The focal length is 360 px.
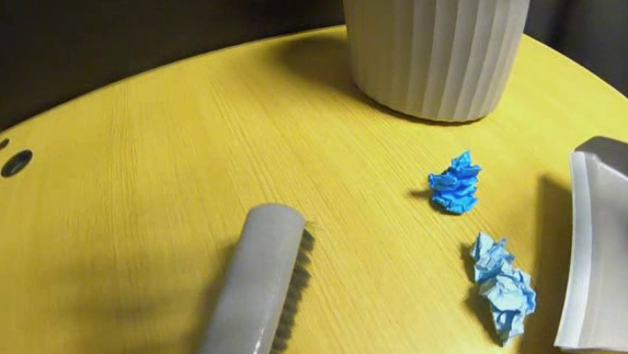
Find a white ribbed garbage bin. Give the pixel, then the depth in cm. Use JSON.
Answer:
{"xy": [432, 19], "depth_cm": 26.5}

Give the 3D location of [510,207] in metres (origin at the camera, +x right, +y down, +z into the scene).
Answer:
(0.175, 0.023, 0.276)

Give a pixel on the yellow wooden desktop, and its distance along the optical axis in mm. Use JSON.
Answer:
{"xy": [112, 260], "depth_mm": 234}

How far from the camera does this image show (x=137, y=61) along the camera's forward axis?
1.348 feet

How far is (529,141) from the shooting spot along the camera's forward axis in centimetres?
34.1

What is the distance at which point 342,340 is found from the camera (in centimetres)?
19.8

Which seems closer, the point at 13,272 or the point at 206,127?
the point at 13,272

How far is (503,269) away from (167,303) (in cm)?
23.4

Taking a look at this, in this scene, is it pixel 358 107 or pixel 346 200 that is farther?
pixel 358 107

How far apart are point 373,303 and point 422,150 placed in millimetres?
176

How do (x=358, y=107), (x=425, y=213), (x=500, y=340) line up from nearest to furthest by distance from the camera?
(x=500, y=340)
(x=425, y=213)
(x=358, y=107)

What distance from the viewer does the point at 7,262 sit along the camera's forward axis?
221mm

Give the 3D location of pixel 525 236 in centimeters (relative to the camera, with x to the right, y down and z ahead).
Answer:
(18.1, 4.7, 25.4)

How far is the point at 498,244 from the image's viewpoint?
8.94 inches

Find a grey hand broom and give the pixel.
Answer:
[254, 304]

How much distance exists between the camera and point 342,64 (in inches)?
17.78

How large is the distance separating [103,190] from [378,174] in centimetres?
25.5

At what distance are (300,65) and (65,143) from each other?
321 millimetres

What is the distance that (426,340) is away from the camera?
19.6 centimetres

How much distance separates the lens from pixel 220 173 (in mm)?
303
